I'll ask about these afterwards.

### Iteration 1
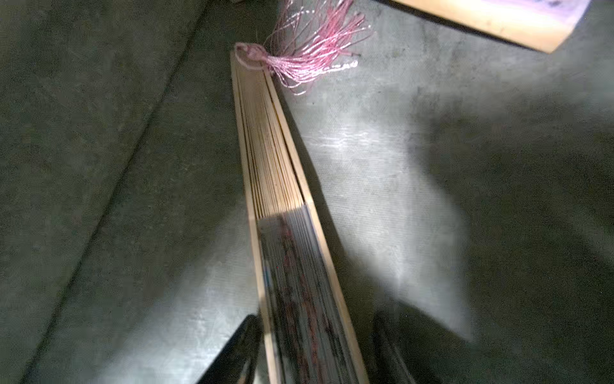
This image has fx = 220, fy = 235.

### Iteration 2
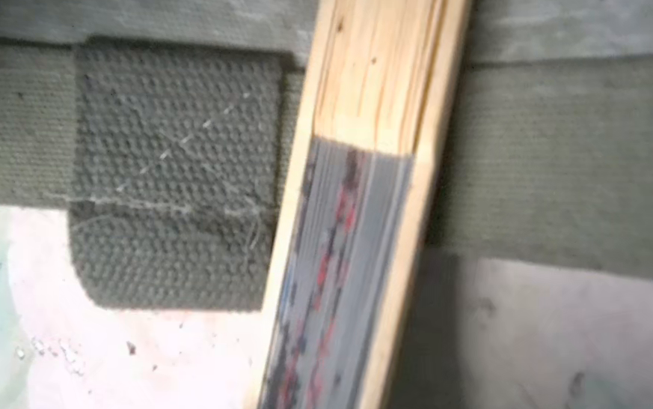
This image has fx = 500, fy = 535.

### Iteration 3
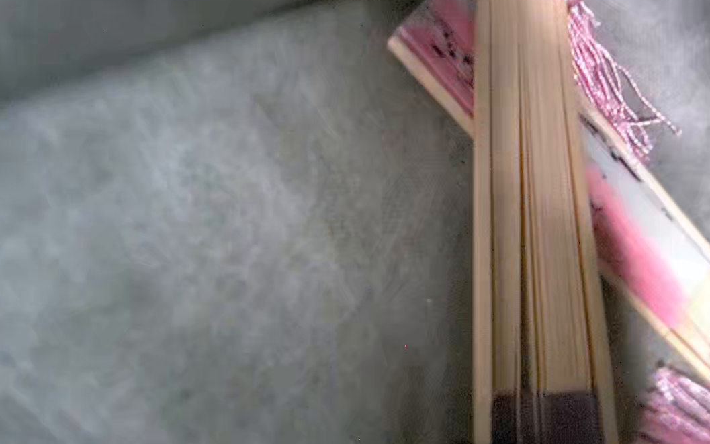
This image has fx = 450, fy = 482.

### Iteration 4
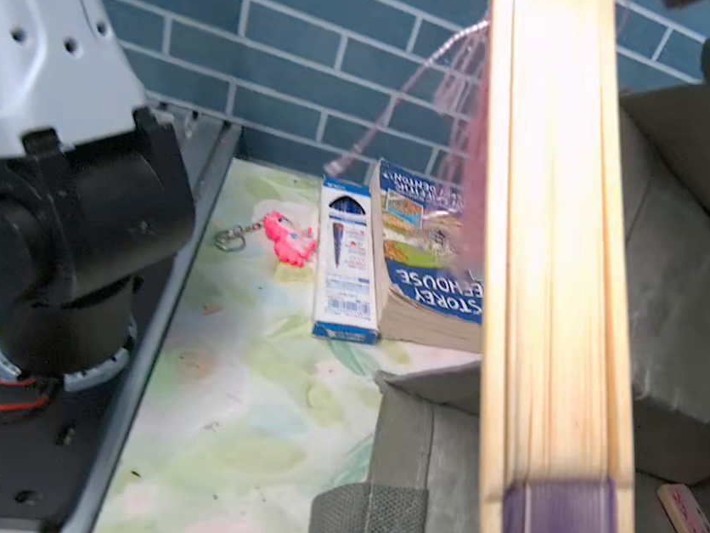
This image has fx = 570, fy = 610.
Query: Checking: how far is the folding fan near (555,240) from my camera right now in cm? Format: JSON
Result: {"result_cm": 10.0}
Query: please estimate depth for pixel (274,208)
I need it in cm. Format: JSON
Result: {"result_cm": 55.0}
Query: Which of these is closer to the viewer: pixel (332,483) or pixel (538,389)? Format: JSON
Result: {"result": "pixel (538,389)"}
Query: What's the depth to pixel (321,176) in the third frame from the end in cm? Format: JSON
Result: {"result_cm": 7.8}
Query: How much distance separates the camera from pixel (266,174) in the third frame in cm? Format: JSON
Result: {"result_cm": 9.3}
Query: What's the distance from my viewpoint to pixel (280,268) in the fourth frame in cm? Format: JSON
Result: {"result_cm": 49.6}
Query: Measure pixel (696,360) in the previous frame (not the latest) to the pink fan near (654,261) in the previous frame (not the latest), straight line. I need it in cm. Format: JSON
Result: {"result_cm": 2.3}
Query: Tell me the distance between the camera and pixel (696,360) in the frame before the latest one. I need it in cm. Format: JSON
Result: {"result_cm": 9.0}
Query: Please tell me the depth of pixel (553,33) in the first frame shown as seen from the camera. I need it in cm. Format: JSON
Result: {"result_cm": 9.8}
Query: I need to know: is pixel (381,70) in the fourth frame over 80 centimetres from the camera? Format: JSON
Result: {"result": false}
